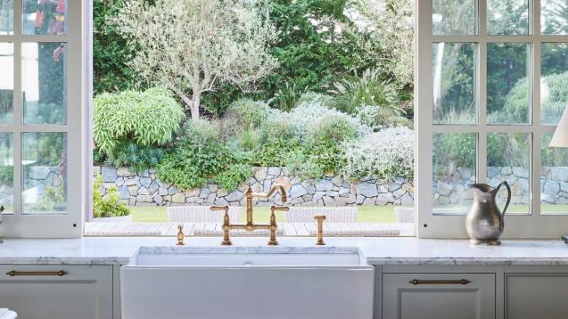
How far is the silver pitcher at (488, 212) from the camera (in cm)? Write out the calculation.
Edge pixels: (504, 180), (495, 245)
Real size ≈ 26.7 cm
Size in the image = sqrt((504 - 495)^2 + (245 - 180)^2) = 66 px
Focal length ≈ 680 px
Distance from the camera = focal length * real size / size in the image = 680 * 26.7 / 66 = 275.1 cm
